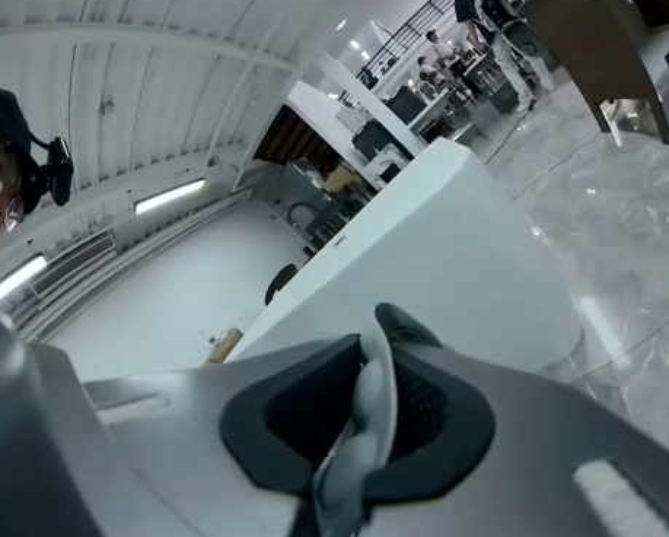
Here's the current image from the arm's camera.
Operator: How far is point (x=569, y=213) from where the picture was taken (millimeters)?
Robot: Around 565 mm
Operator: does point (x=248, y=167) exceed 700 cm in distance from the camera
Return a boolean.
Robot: False
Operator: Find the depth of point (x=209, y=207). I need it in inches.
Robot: Around 151 in
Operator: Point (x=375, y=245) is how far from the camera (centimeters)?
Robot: Around 38 cm
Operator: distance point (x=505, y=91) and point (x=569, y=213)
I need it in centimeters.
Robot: Around 255 cm
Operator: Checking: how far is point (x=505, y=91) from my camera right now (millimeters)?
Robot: Around 1679 mm
